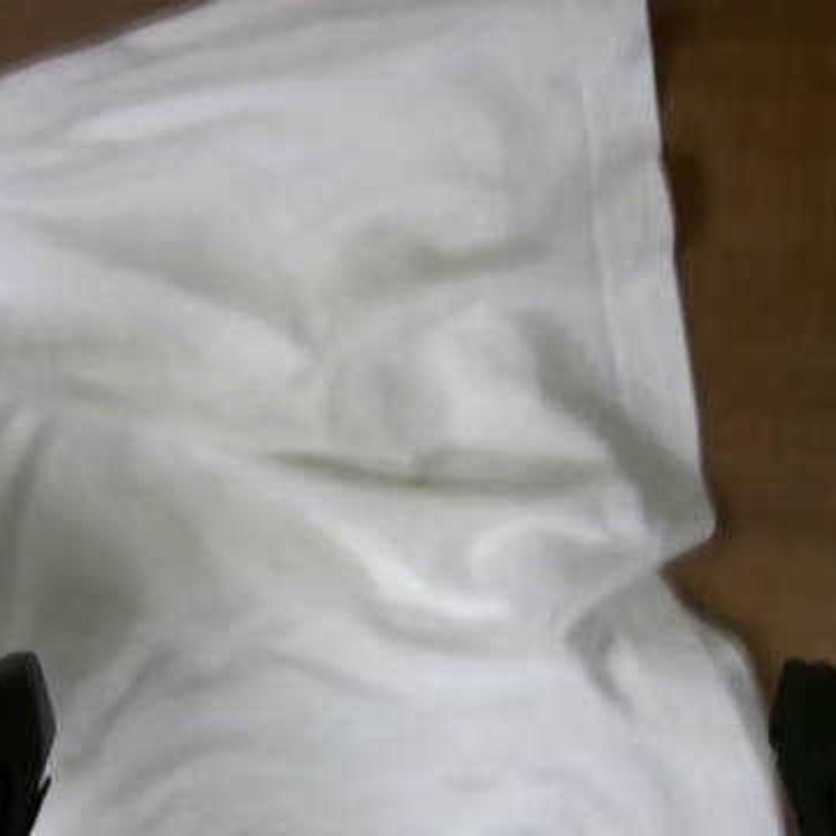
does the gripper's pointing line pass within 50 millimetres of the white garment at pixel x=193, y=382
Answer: No.
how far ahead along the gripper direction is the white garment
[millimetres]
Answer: Roughly 228 millimetres.
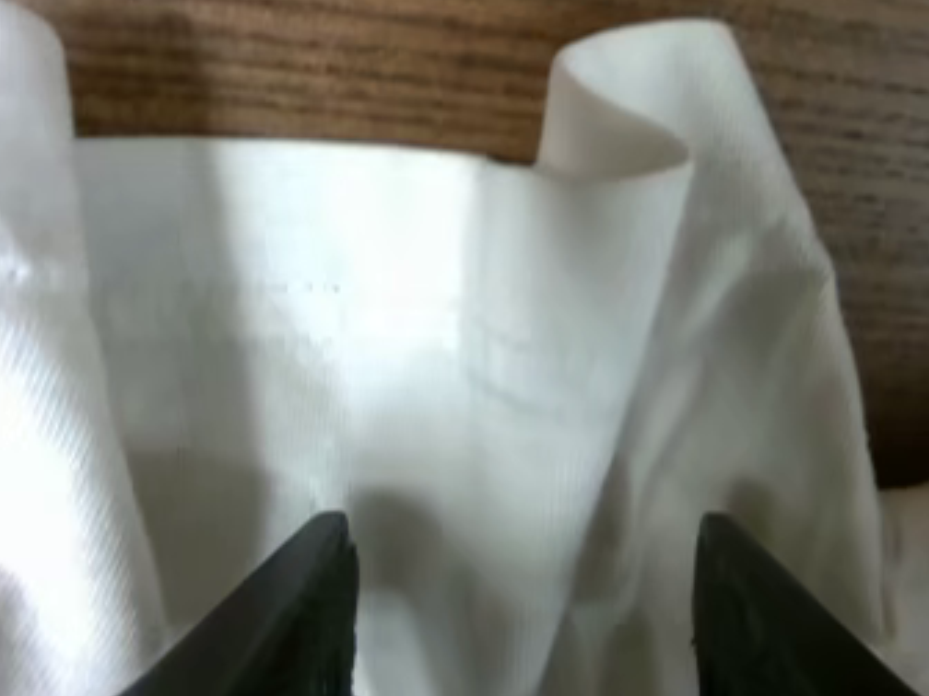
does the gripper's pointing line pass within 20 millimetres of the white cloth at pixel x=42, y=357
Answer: No.
